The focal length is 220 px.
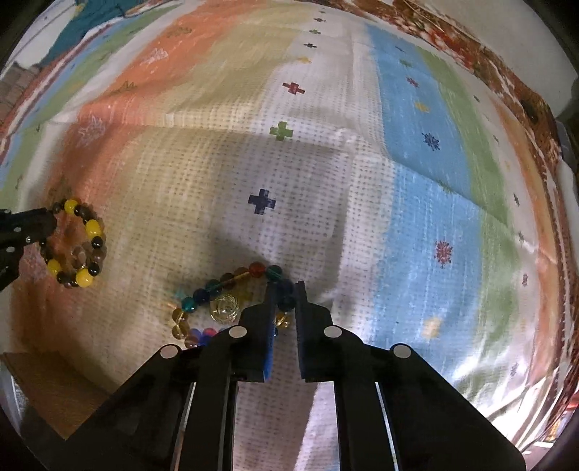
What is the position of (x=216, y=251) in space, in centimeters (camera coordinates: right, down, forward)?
(-4.2, 0.9, 12.6)

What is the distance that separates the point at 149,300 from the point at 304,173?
0.421 feet

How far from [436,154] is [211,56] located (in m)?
0.26

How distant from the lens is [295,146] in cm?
14.7

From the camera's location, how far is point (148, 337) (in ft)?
0.35

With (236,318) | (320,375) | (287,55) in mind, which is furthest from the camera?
(287,55)

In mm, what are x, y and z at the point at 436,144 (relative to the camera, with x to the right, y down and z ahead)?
(150, -94, 176)

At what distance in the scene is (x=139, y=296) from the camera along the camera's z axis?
0.11m

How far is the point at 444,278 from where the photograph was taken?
0.14 metres

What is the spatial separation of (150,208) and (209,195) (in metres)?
0.04

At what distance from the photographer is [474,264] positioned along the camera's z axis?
147mm

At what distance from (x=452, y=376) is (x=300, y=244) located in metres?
0.17

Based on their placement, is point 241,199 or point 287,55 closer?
point 241,199

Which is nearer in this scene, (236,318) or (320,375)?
(320,375)

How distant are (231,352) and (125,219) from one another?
0.12m

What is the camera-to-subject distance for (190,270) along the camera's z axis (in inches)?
4.78

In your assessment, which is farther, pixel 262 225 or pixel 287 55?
pixel 287 55

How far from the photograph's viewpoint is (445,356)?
0.407 ft

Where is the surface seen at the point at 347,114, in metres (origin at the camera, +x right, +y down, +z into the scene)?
(0.050, -0.104, 0.165)

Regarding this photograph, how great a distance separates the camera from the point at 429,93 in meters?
0.21

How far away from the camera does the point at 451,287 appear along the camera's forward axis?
0.455 feet

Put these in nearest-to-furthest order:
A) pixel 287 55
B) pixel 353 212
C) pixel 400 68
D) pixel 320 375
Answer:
pixel 320 375 < pixel 353 212 < pixel 287 55 < pixel 400 68

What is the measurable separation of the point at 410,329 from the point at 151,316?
16.8 cm
